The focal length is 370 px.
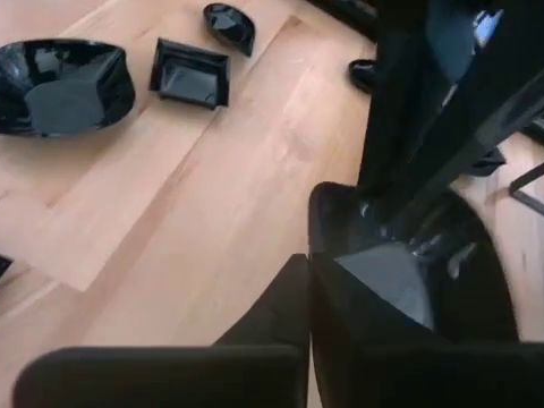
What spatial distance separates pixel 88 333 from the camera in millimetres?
199

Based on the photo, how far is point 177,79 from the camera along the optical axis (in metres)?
0.30

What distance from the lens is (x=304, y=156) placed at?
1.042 feet

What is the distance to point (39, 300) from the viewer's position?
19.9cm

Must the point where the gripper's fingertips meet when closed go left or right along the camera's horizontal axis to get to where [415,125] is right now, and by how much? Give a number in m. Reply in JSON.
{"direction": "right", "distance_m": 0.034}

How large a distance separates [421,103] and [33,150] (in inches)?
9.28

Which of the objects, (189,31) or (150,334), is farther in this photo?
(189,31)

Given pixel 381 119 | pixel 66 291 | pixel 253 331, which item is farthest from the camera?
pixel 66 291

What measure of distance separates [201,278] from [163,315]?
32 millimetres

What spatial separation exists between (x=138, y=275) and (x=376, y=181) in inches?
6.39

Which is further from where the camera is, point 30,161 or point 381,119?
point 30,161

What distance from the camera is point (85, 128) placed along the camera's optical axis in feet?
0.80

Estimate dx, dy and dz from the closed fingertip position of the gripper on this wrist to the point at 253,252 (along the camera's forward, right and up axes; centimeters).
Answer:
(14.9, -2.4, -1.4)

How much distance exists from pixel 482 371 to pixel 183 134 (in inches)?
10.83

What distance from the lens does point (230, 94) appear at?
0.32 metres

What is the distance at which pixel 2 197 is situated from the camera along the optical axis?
21.8cm

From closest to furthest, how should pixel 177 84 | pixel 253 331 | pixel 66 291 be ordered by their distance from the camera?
pixel 253 331 < pixel 66 291 < pixel 177 84

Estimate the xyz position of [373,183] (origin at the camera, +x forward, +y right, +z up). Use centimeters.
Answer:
(12.1, 3.3, 0.7)

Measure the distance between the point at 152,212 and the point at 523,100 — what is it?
0.21m

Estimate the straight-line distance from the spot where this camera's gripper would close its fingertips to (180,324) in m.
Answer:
0.14

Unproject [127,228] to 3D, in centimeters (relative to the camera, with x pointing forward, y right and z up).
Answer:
(23.5, -9.2, -1.6)

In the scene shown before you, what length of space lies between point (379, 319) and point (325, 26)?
1.427ft

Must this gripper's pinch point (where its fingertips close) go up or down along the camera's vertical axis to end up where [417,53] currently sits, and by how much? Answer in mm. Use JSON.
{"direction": "up", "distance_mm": 64}

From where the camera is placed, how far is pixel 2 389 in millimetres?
176

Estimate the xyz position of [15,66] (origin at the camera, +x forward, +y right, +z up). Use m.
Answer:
(0.240, -0.167, 0.090)

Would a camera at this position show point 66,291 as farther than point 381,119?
Yes

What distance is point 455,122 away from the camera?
0.10 meters
